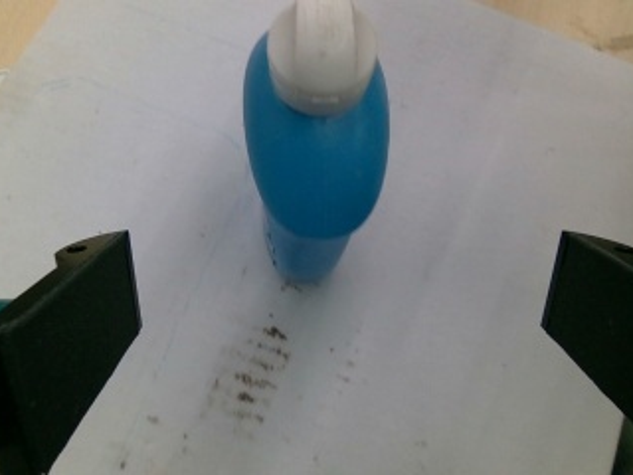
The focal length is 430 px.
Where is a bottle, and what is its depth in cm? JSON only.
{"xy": [315, 88], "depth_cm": 12.1}
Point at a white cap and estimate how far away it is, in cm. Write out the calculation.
Location: (321, 36)
Edges: (270, 57), (374, 57)
Apparent size = 374 − 270 = 104 px
Real size ≈ 3.0 cm
Depth = focal length × real size / apparent size = 430 × 3.0 / 104 = 12.4 cm
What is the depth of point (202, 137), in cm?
31.9
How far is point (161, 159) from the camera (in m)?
0.32
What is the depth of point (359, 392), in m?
0.28
